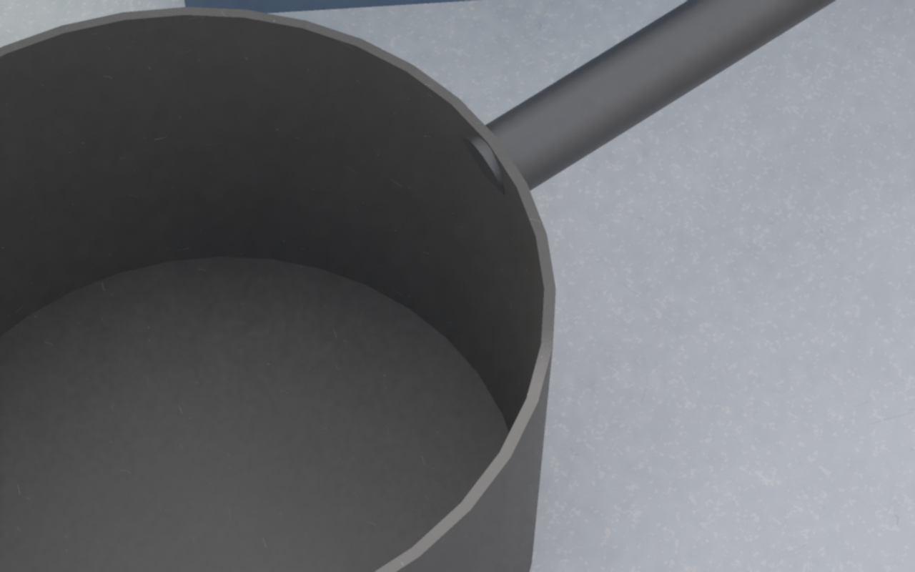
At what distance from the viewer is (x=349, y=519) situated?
2.159ft

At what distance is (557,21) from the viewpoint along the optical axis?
2.551 ft

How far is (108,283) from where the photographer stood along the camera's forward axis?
0.709 metres

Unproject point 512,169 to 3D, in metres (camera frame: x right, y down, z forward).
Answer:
(0.015, -0.031, 0.593)

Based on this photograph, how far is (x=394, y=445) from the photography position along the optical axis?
0.673 m

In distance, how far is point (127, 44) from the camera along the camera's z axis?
0.633m

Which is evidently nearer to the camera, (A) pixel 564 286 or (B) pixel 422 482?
(B) pixel 422 482

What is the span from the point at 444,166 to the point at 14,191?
0.429 feet

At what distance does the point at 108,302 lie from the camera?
2.311 feet

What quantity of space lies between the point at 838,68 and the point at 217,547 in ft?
0.902

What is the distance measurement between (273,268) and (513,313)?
112 mm

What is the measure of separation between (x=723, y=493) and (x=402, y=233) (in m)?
0.124

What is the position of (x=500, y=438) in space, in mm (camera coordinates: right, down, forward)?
(13, 46, 674)

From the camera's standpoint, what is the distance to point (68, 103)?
0.643m

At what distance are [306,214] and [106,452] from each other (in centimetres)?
9.5

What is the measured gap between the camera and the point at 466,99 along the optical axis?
2.484 ft

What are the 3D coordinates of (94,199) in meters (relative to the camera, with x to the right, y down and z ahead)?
(-0.111, -0.027, 0.679)

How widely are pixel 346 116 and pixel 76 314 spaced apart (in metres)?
0.120

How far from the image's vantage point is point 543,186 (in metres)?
0.735
